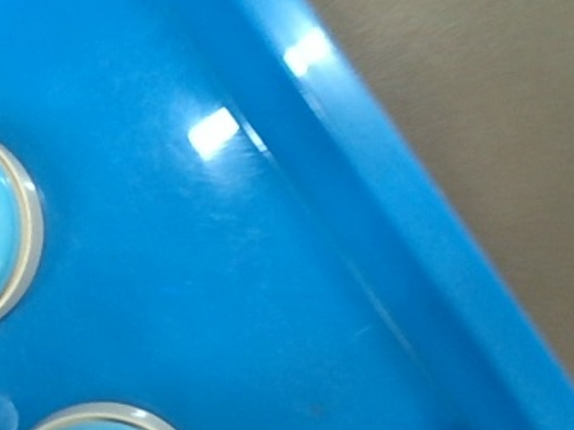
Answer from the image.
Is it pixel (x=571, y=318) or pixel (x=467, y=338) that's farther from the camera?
Pixel (x=571, y=318)
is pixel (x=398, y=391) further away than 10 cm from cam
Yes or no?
Yes
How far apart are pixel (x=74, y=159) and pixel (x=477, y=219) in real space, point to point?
12.2 cm
